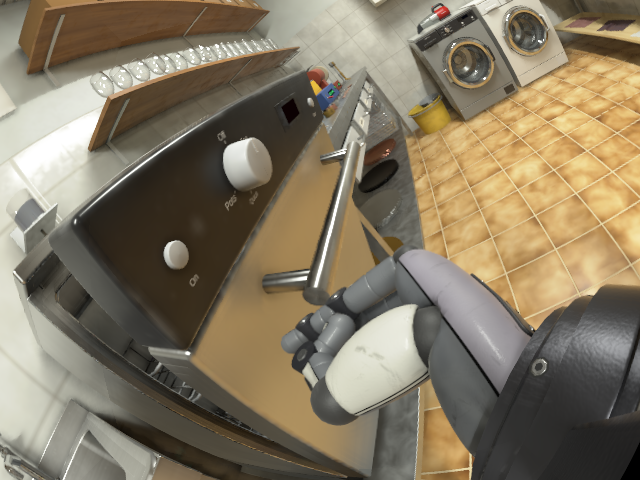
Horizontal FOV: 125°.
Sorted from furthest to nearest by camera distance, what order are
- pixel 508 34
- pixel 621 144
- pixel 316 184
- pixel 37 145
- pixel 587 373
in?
pixel 508 34
pixel 621 144
pixel 37 145
pixel 316 184
pixel 587 373

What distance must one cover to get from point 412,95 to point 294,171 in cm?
293.0

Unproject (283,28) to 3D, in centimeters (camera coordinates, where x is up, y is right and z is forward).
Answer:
(218.8, -37.8, 247.7)

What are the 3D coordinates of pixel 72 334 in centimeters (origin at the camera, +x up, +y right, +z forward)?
(-10.9, -28.5, 24.1)

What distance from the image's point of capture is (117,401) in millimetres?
481

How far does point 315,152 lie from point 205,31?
2.086 m

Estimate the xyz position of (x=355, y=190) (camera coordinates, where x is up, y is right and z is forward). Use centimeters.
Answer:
(36.2, 25.9, 211.5)

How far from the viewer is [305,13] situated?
7.692 ft

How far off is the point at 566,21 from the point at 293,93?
11.026 ft

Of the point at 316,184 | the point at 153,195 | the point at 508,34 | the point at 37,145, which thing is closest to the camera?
the point at 153,195

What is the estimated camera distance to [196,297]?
0.163 meters

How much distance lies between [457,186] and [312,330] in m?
1.851

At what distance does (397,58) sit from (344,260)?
9.329 ft

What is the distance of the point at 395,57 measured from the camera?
248.6 centimetres

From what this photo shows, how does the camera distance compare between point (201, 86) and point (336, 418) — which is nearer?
point (336, 418)

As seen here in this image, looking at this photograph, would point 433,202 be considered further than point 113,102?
Yes

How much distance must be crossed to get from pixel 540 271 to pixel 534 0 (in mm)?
2337

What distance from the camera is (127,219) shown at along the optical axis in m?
0.126

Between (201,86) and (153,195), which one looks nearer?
(153,195)

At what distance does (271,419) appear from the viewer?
0.210 m

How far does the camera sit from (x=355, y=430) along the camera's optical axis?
1.250 feet

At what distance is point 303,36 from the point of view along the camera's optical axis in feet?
8.217

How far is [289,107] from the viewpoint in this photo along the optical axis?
345mm
